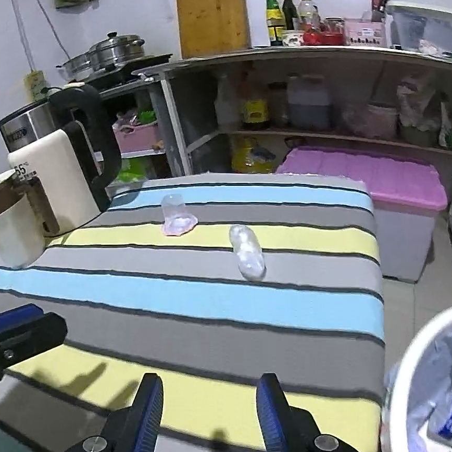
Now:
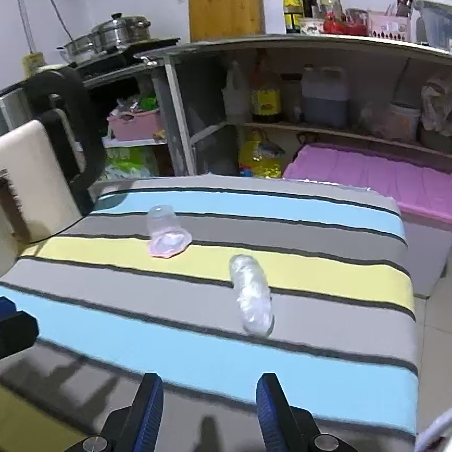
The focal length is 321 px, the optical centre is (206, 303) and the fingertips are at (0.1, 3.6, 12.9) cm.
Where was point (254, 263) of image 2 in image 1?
[248, 229]
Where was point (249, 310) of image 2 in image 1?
[246, 260]
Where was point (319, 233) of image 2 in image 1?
[300, 209]
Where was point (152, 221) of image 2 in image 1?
[165, 208]
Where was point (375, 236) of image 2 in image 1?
[346, 209]
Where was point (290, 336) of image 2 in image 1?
[280, 279]
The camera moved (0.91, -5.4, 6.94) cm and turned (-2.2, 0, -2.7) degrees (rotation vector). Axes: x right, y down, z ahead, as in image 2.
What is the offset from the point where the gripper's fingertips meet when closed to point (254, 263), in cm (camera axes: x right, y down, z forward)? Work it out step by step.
Match in image 1: (248, 229)
Lens distortion: small
Corrected for the turn = (248, 229) rotated by (2.2, 0, 2.7) degrees = (252, 218)
Disparity in y = 218 - 263 = -45 px
Pixels from centre = 218 - 303 = -85 px
Depth = (focal length * move down - pixels from centre * move ahead) / disparity = (321 * (-5.4) - (-85) * 6.94) / (-45) = (-1733.4 - (-589.9)) / (-45) = -1143.5 / (-45) = 25.4 cm
Right of the camera = (x - centre x) * depth / focal length = (254 - 206) * 25.4 / 321 = 3.8 cm
Down from the camera = (y - centre y) * depth / focal length = (263 - 303) * 25.4 / 321 = -3.2 cm
From the fingertips = (right, down, depth) - fingertips = (3.8, -3.2, 25.4) - (0.1, 3.6, 12.9) = (3.7, -6.8, 12.5) cm
Between the fingers? no
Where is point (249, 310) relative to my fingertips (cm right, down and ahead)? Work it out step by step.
Match in image 1: (246, 260)
Lens distortion: small
Corrected for the turn = (246, 260) rotated by (2.2, 0, 2.7) degrees = (249, 249)
Disparity in y = 249 - 310 = -61 px
Pixels from centre = 249 - 303 = -54 px
Depth = (focal length * move down - pixels from centre * move ahead) / disparity = (321 * (-5.4) - (-54) * 6.94) / (-61) = (-1733.4 - (-374.76)) / (-61) = -1358.64 / (-61) = 22.3 cm
Right of the camera = (x - centre x) * depth / focal length = (249 - 206) * 22.3 / 321 = 3.0 cm
Down from the camera = (y - centre y) * depth / focal length = (310 - 303) * 22.3 / 321 = 0.5 cm
From the fingertips = (right, down, depth) - fingertips = (3.0, 0.5, 22.3) - (0.1, 3.6, 12.9) = (2.9, -3.1, 9.4) cm
Between the fingers? no
